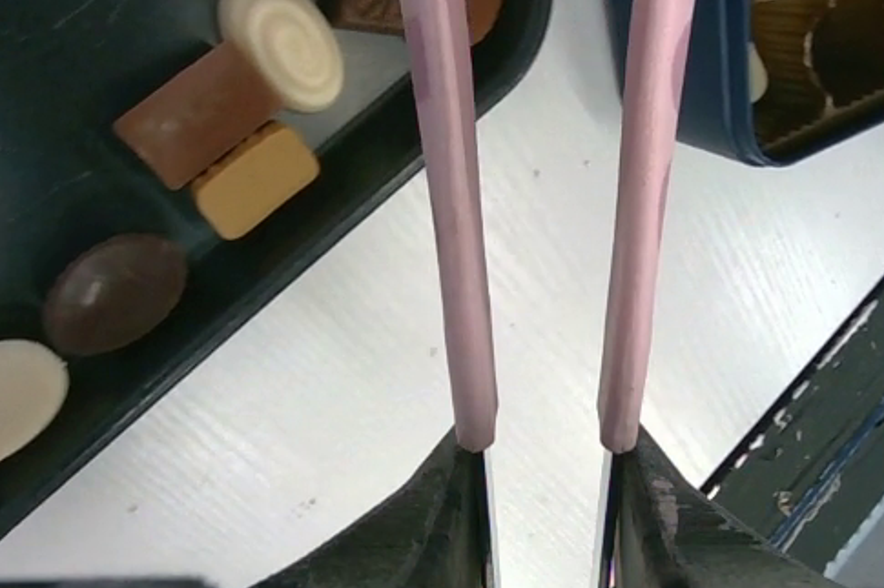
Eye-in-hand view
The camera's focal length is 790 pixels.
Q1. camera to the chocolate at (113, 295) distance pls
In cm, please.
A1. 19 centimetres

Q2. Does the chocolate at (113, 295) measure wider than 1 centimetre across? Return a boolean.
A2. true

